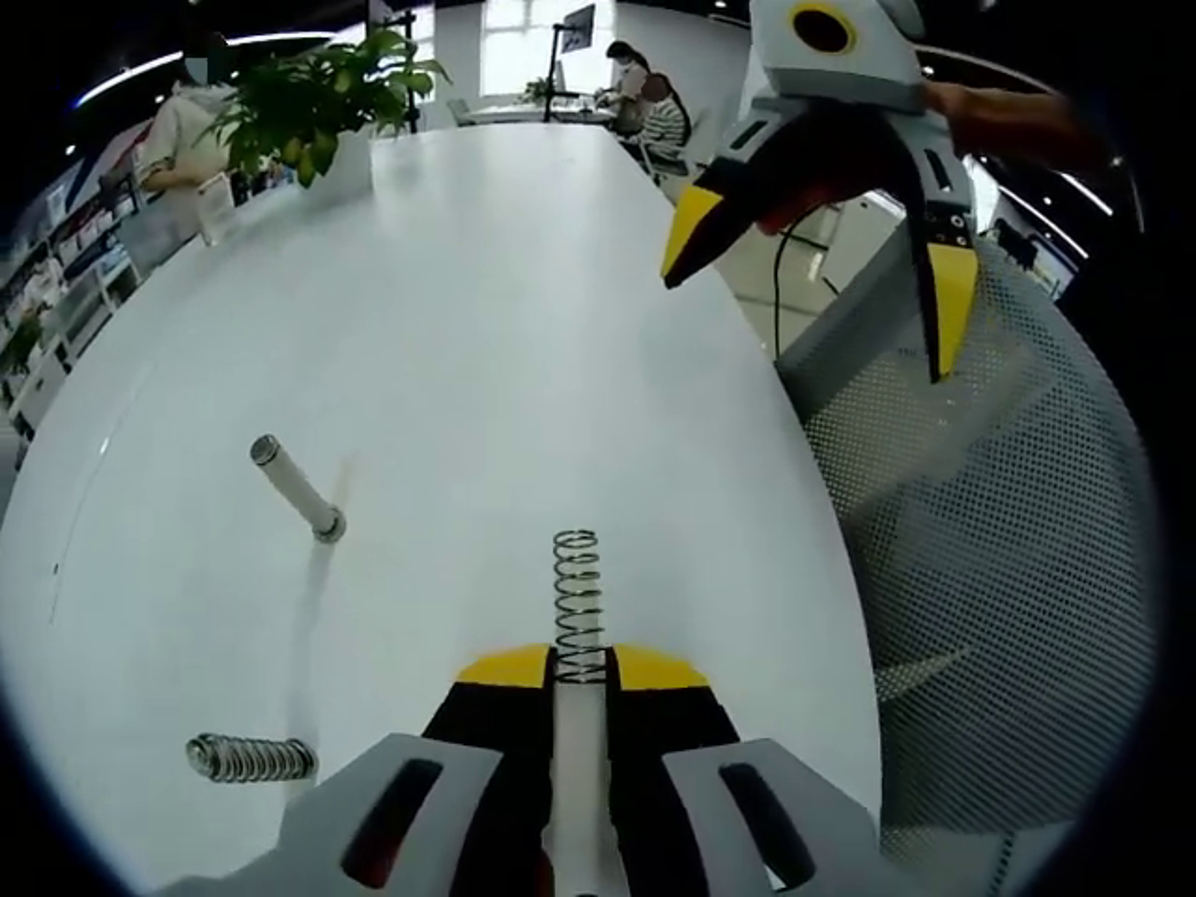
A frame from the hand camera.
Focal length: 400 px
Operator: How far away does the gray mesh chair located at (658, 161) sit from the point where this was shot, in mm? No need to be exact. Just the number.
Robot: 2067
